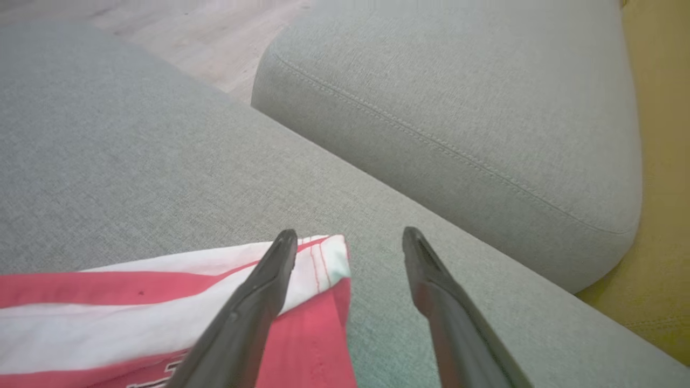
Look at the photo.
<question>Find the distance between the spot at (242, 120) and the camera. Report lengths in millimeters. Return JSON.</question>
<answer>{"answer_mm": 241}</answer>
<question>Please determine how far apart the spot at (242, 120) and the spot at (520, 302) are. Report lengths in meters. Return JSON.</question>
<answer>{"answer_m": 0.27}</answer>
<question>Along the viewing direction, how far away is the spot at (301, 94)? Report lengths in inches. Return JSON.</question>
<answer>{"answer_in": 14}</answer>
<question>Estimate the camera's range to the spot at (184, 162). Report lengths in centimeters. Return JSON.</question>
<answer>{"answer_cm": 20}</answer>
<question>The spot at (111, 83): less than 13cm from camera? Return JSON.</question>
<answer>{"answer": false}</answer>
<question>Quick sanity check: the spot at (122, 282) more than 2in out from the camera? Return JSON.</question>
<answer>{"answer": true}</answer>
